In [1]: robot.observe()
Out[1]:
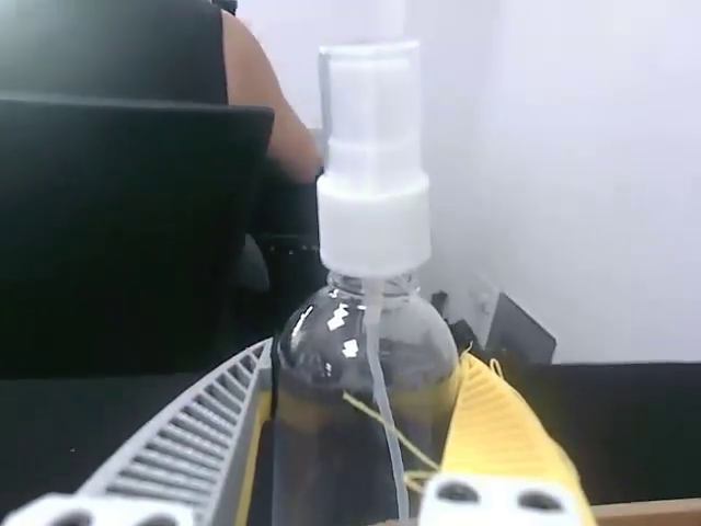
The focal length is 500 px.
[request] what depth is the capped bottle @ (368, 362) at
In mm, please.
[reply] 107
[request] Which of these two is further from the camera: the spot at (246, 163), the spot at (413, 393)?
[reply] spot at (246, 163)
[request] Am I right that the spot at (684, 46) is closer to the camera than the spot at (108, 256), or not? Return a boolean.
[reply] False
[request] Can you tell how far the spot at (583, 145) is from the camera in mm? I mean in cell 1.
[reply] 1155
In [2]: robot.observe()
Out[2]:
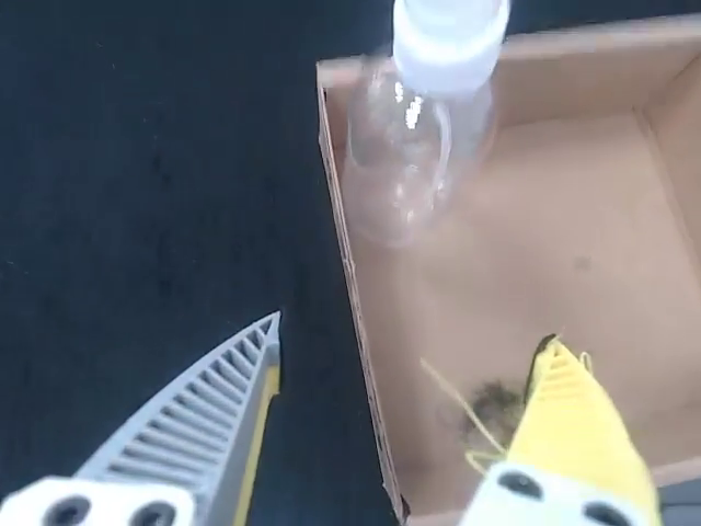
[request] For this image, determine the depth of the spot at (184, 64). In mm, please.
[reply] 236
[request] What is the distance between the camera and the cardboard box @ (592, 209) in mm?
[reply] 218
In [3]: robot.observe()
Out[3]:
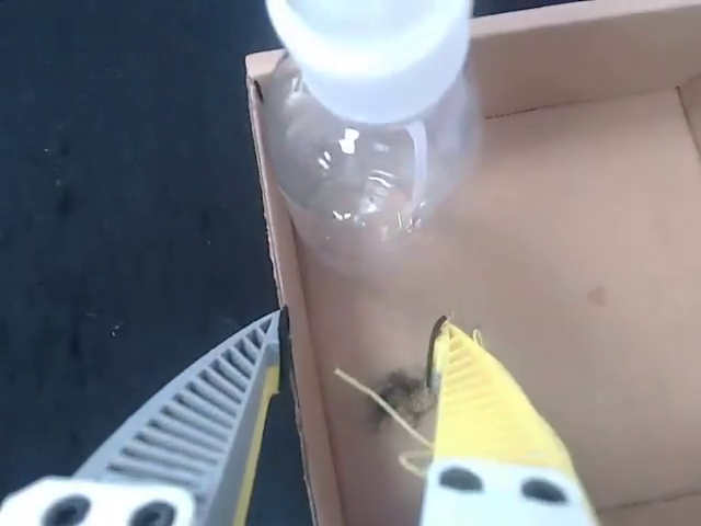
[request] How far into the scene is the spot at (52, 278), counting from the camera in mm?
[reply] 169
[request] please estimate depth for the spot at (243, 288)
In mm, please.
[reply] 168
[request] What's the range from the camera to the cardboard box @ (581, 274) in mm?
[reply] 171
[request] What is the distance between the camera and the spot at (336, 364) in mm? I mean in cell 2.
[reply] 201
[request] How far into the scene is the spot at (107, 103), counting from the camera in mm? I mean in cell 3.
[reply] 180
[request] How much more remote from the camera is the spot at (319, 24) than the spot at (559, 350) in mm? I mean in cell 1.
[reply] 618
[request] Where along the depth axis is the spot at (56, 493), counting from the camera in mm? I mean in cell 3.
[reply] 71
